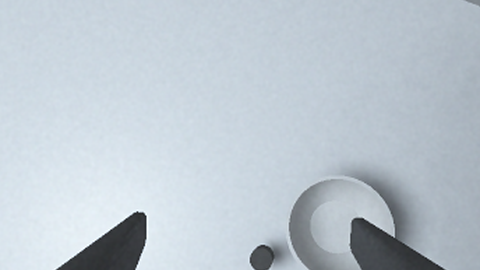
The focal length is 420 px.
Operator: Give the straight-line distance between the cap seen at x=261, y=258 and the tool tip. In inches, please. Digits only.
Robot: 7.9
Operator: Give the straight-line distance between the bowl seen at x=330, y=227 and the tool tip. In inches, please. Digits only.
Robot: 8.8
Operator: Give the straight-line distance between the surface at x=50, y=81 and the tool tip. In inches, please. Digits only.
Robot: 13.7
